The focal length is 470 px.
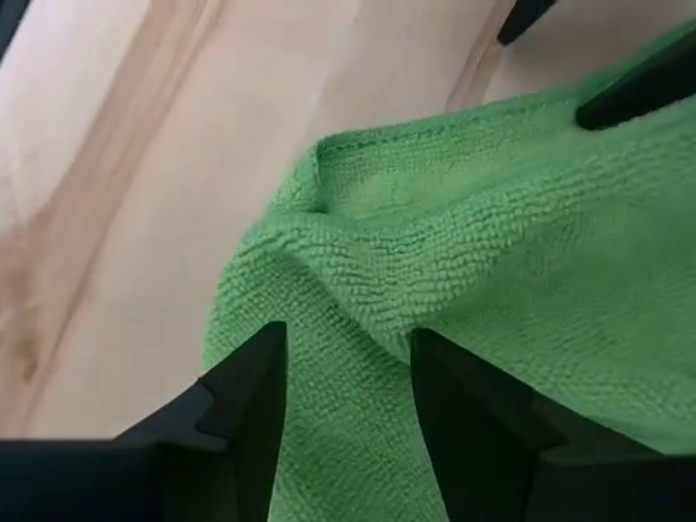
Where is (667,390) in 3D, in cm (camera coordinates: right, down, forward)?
(8.4, 3.4, 13.0)

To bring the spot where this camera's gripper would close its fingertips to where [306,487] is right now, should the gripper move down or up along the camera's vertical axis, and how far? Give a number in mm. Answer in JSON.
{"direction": "down", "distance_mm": 41}

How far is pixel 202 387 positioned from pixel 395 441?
0.072m

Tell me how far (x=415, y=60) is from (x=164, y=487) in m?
0.135

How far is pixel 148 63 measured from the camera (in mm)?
137

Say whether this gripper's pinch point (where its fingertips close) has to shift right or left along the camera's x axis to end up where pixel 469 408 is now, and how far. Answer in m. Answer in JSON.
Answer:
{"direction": "right", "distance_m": 0.019}

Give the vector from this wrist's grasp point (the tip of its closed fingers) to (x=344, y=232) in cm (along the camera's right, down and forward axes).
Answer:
(-0.2, -2.6, 0.8)

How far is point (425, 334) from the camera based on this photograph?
0.334 feet

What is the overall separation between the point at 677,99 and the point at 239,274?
11.6 centimetres

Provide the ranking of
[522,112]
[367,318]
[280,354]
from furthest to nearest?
1. [522,112]
2. [367,318]
3. [280,354]

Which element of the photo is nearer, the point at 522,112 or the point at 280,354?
the point at 280,354

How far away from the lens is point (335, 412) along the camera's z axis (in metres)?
0.124

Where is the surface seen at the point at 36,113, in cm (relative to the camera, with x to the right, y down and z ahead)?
(-9.5, -4.5, 13.4)

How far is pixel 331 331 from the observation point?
12.4 cm

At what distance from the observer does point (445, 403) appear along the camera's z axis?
0.086m

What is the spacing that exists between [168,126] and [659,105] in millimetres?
132

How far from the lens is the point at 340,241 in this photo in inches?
4.56

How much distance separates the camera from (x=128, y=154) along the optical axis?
13.4 centimetres

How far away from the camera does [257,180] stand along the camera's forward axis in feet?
0.443

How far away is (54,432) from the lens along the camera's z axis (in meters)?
0.125

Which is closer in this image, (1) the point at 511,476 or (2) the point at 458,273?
(1) the point at 511,476

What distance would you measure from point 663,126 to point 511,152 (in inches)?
1.39

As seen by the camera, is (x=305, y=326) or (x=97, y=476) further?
(x=305, y=326)

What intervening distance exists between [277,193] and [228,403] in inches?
3.02

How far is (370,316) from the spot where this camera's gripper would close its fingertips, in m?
0.008

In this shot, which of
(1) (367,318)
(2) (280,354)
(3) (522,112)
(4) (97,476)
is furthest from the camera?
(3) (522,112)

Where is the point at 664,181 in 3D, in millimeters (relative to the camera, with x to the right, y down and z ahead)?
(80, -20, 125)
